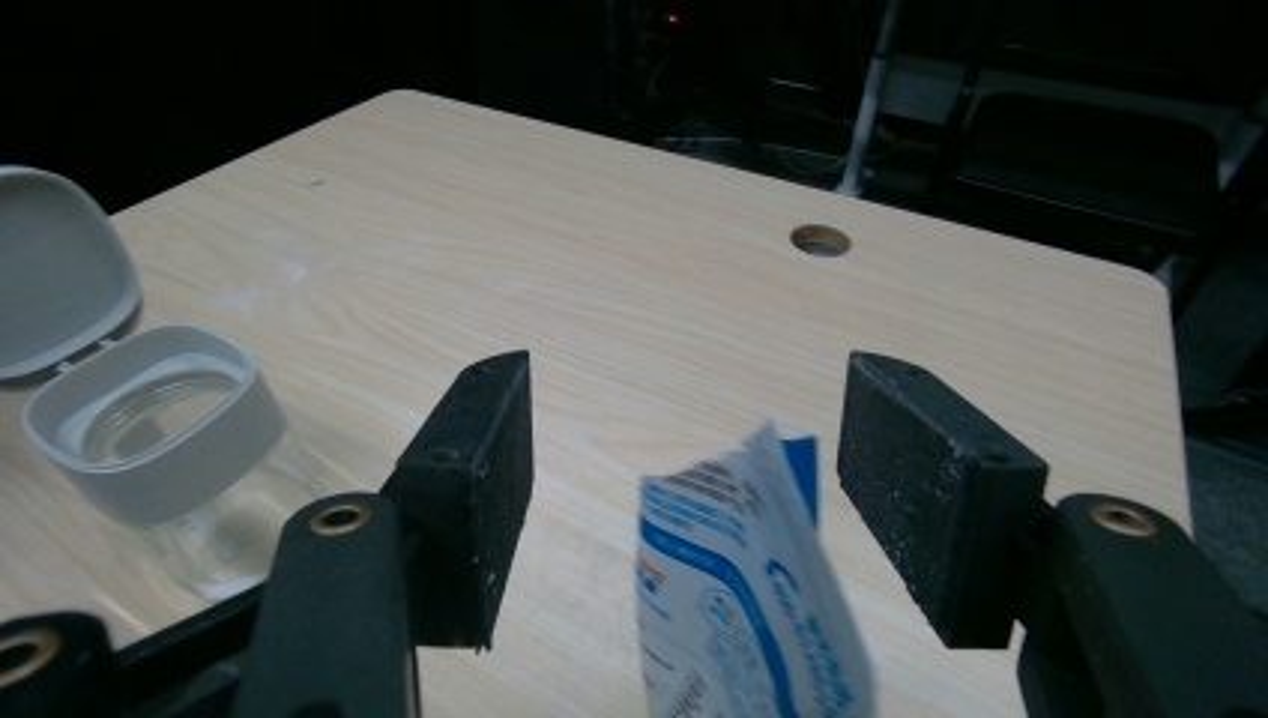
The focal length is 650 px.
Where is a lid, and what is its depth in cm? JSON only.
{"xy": [67, 276], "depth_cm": 27.2}
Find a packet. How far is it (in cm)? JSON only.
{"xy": [752, 641], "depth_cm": 14.8}
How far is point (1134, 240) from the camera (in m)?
1.030
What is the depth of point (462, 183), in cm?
60.1
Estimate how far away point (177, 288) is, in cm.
48.3
